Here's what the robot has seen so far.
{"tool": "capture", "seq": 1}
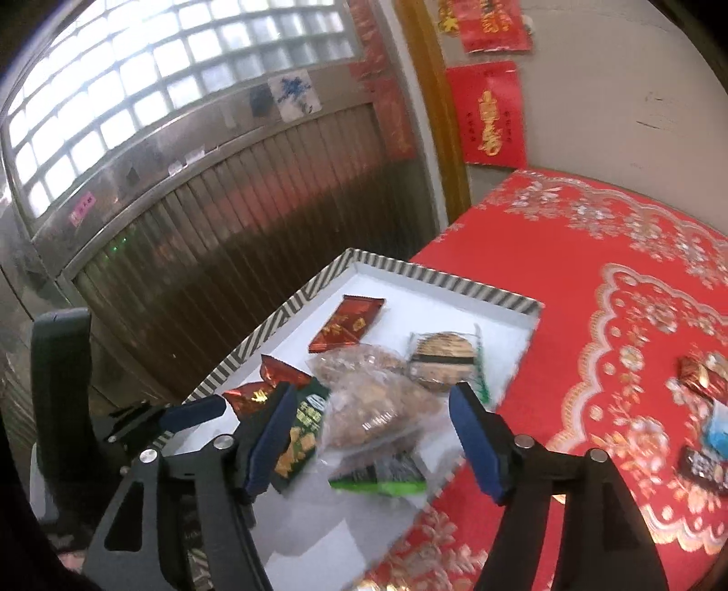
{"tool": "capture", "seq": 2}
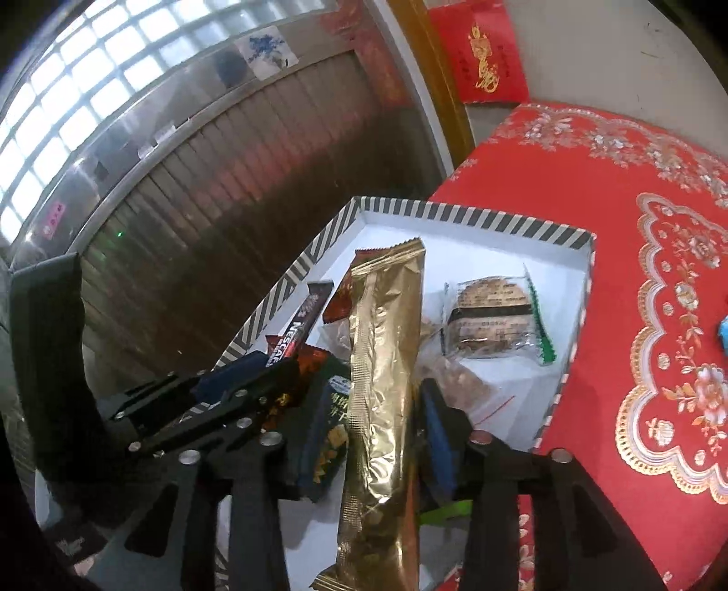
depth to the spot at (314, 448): 8.3cm
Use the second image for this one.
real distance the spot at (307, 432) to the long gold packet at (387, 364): 4.3cm
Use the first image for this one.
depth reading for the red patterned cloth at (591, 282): 23.6cm
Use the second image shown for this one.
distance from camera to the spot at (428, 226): 23.4cm
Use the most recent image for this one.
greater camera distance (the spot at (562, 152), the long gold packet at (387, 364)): the spot at (562, 152)
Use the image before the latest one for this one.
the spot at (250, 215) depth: 38.5cm
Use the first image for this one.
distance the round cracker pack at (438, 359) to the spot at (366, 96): 50.8cm
